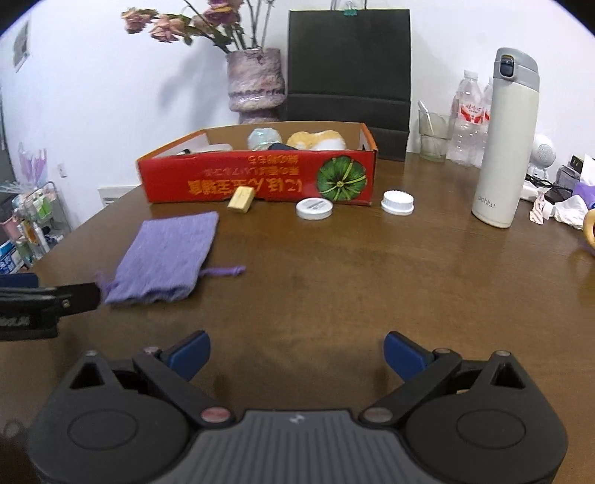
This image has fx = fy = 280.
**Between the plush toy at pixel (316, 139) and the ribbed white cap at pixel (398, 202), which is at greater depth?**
the plush toy

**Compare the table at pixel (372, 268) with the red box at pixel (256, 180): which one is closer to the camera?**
the table

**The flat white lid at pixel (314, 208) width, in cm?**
4.0 centimeters

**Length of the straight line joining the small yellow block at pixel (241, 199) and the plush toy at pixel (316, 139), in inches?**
7.6 inches

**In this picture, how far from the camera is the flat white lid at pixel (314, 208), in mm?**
301 millimeters

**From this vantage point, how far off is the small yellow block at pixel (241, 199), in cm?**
31.4 centimeters

